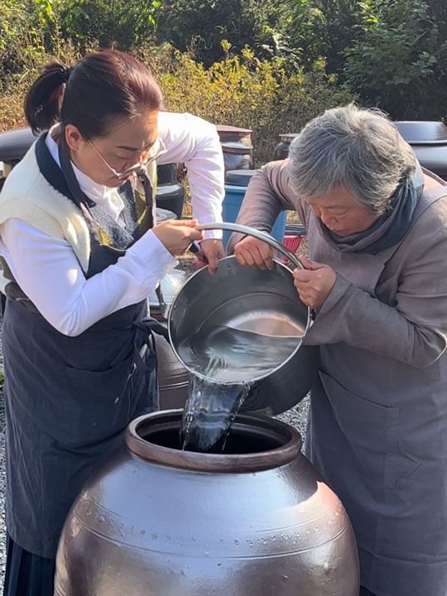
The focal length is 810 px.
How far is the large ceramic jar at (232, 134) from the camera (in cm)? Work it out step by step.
Opposite edges: (216, 128), (252, 131)
Actual size ≈ 36.2 cm
Apparent size = √((252 - 216)² + (131 - 128)²) = 36 px
Distance = focal length · actual size / apparent size = 810 · 36.2 / 36 = 814.5 cm
